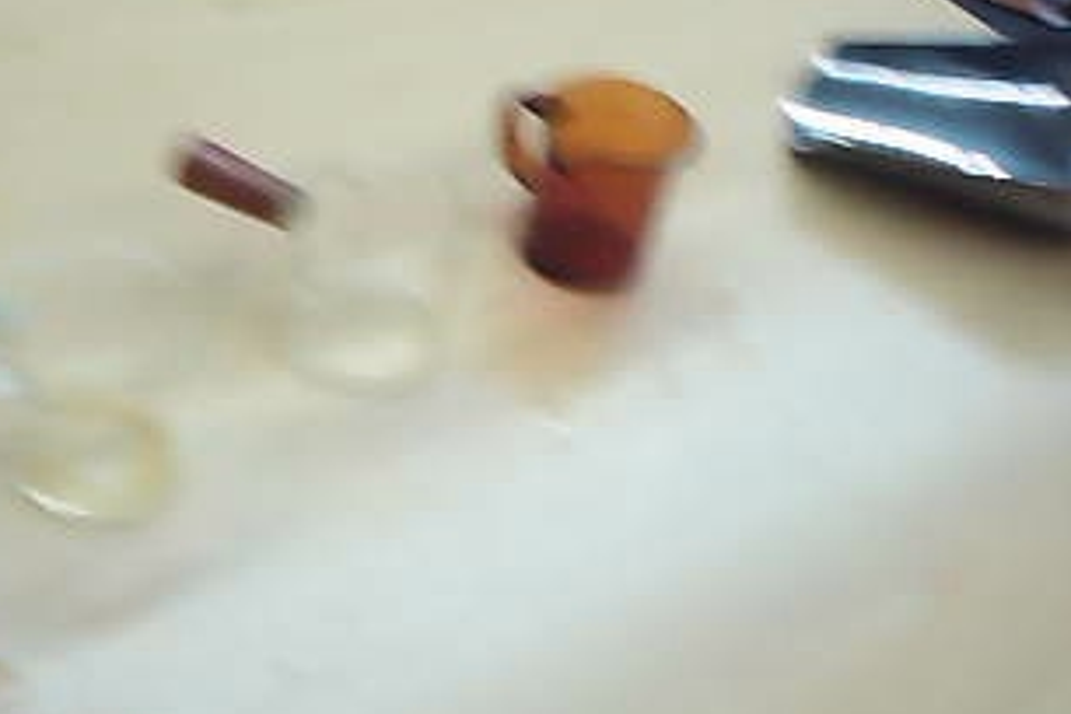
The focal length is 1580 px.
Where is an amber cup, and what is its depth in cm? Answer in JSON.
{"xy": [600, 176], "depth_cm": 55.5}
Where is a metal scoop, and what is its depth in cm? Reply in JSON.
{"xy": [1023, 131], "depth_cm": 66.8}
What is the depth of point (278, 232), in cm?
58.9
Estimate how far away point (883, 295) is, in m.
0.622
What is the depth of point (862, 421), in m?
0.563
